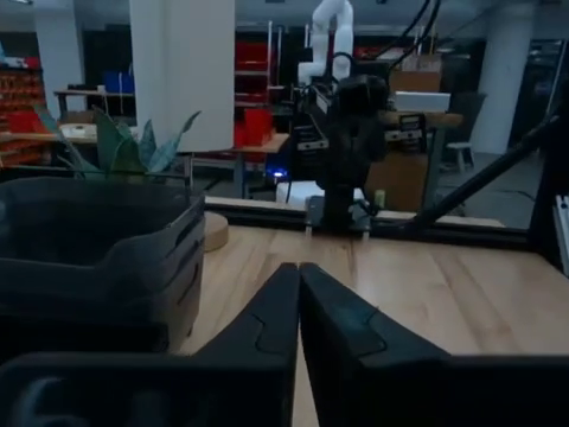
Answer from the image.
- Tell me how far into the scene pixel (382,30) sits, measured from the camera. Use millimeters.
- Pixel (382,30) sits about 4372 millimeters away.
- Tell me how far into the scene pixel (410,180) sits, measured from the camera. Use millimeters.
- Pixel (410,180) sits about 2368 millimeters away.
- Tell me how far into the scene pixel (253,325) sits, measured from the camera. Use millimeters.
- Pixel (253,325) sits about 69 millimeters away.
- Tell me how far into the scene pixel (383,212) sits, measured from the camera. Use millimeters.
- Pixel (383,212) sits about 902 millimeters away.
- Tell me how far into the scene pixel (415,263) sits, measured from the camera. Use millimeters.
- Pixel (415,263) sits about 643 millimeters away.
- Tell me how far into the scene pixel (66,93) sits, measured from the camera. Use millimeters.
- Pixel (66,93) sits about 4757 millimeters away.
